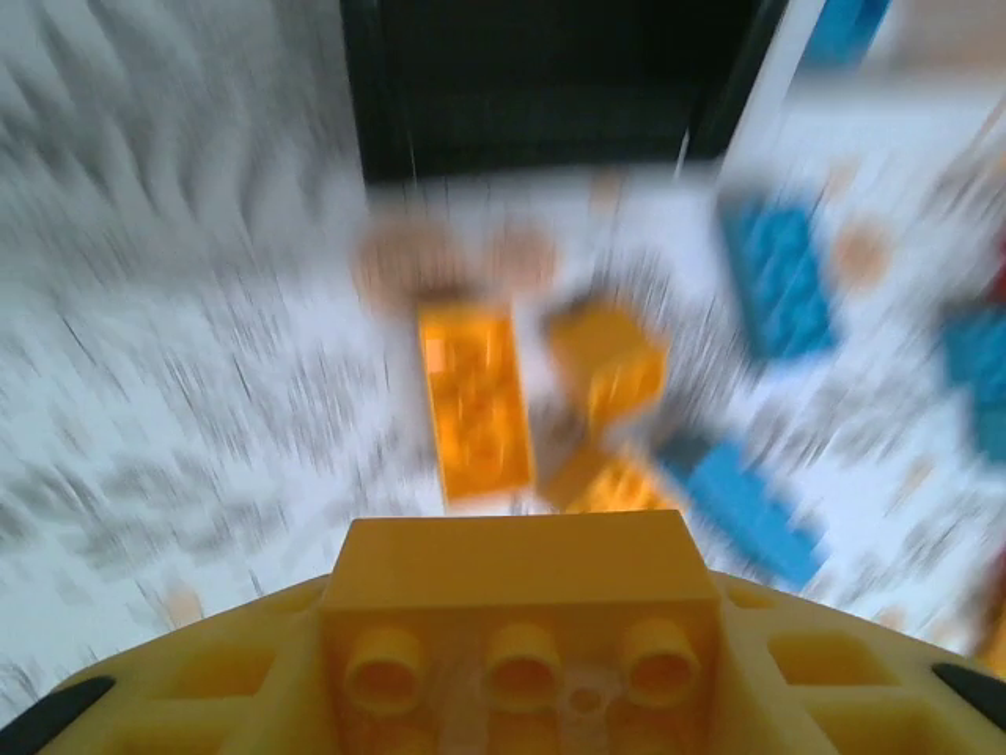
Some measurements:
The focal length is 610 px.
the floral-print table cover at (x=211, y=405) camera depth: 8in
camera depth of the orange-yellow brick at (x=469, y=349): 8in
